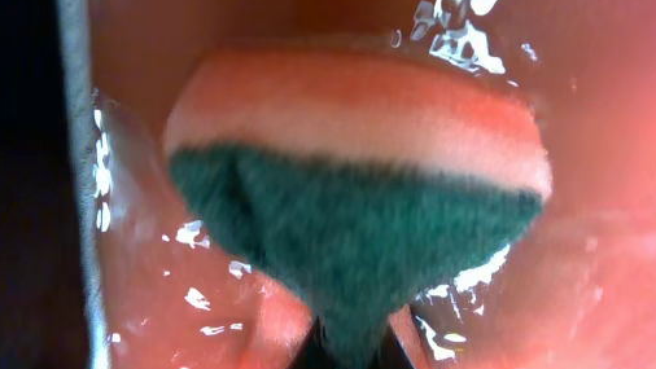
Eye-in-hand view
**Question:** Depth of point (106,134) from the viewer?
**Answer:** 3.3 inches

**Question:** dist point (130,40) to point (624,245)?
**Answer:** 4.2 inches

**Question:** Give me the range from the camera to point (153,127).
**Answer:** 3.2 inches

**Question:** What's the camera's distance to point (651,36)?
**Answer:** 2.6 inches

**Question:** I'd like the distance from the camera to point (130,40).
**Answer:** 2.9 inches

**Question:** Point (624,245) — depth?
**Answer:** 3.4 inches

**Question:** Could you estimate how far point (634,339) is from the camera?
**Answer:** 3.9 inches

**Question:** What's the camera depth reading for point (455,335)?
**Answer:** 4.0 inches

